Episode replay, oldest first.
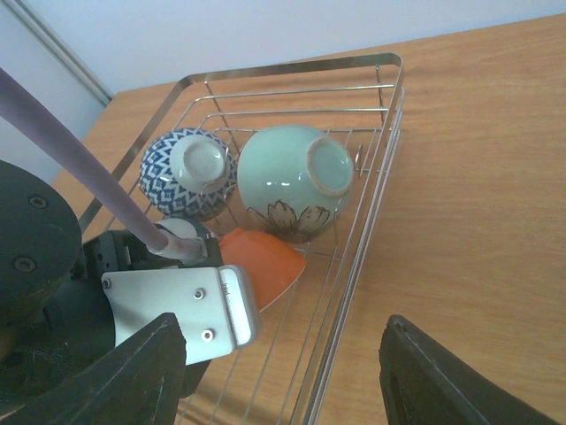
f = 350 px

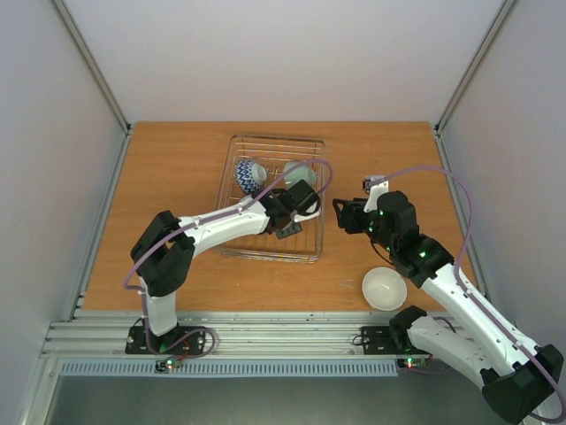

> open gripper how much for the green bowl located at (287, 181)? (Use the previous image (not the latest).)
~10.1 cm
